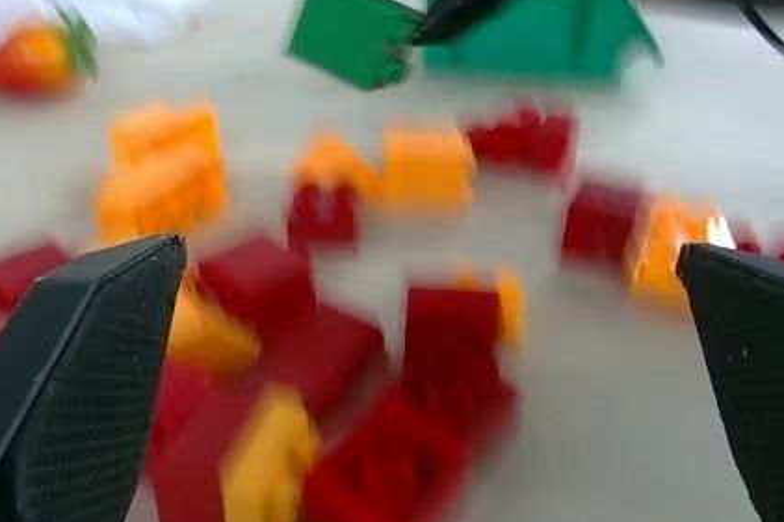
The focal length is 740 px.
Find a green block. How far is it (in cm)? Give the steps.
Position in the image: (352, 30)
Edge pixels: (298, 13), (407, 57)
Apparent size = √((407 - 298)² + (57 - 13)²) = 118 px
Physical size ≈ 5.6 cm
Distance = focal length × physical size / apparent size = 740 × 5.6 / 118 = 35.1 cm
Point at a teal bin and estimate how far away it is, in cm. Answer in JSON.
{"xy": [569, 23], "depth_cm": 54.3}
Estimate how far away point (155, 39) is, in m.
0.63
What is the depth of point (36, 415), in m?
0.06
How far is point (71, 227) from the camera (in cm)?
33.8
